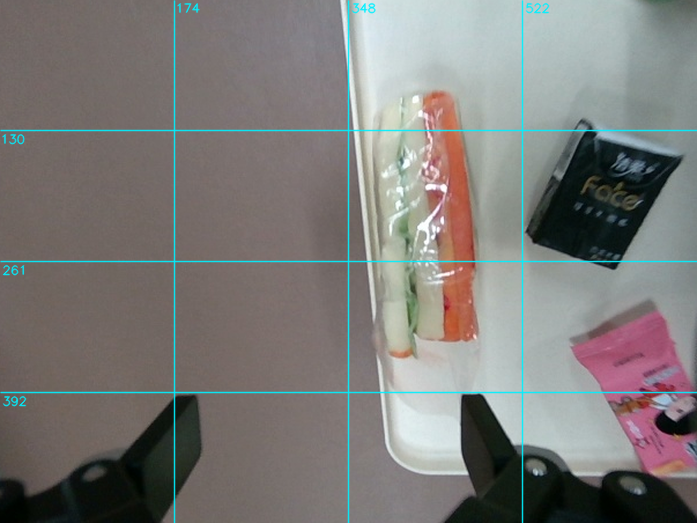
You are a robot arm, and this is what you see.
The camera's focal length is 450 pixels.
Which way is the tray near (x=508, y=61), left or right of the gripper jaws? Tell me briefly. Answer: Easy: right.
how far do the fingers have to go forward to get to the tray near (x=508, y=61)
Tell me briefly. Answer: About 4.5 in.
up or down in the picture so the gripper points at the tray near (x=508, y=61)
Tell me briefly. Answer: It has to go up to point at the tray near (x=508, y=61).
